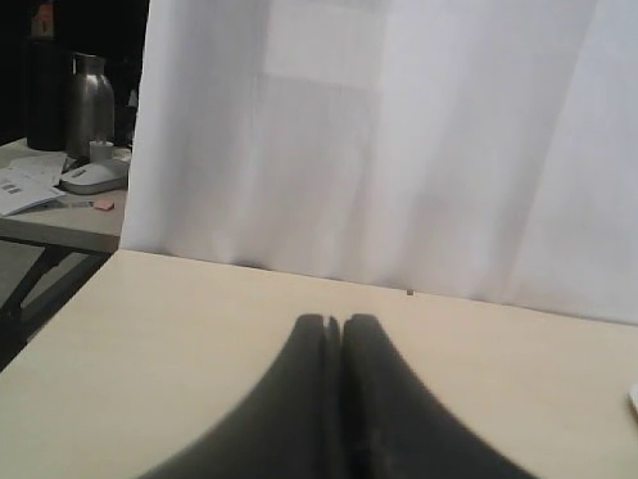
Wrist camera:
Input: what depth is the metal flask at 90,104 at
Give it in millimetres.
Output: 972 millimetres
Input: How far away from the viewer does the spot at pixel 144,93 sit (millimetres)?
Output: 645 millimetres
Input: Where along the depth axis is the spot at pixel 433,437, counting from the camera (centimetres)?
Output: 7.4 centimetres
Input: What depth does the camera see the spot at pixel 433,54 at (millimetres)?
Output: 612 millimetres
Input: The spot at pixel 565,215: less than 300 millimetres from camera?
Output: No
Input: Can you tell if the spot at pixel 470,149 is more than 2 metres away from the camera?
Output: No
